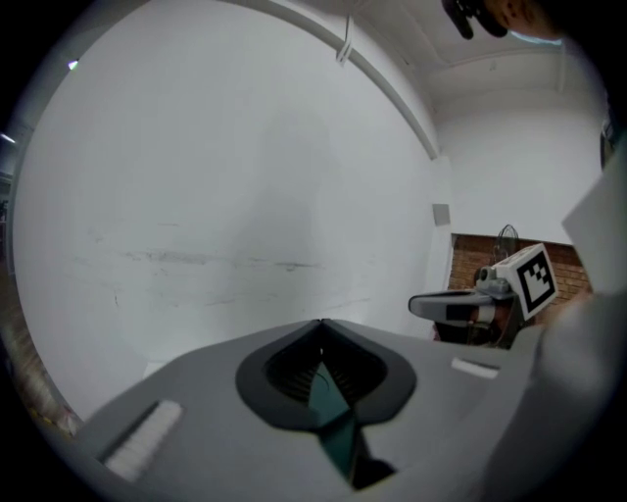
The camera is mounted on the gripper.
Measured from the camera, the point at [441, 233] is 115.9 centimetres away.
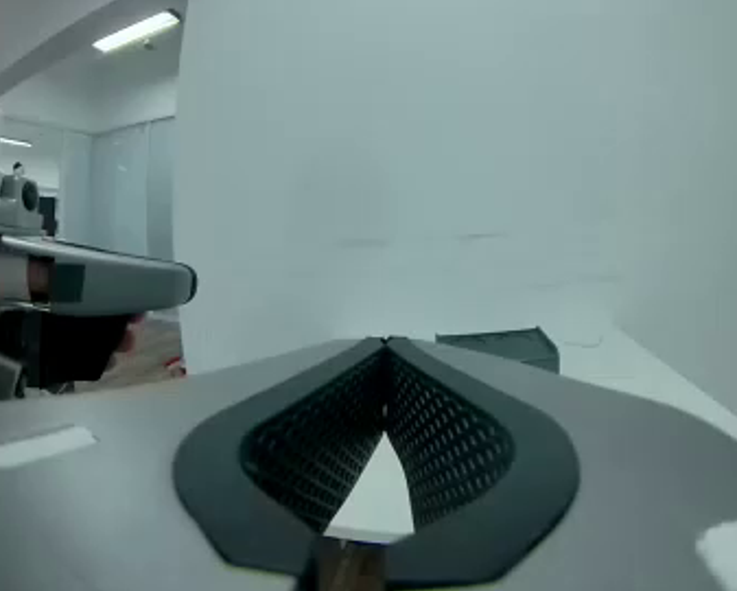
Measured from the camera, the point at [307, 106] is 85.3 centimetres away.
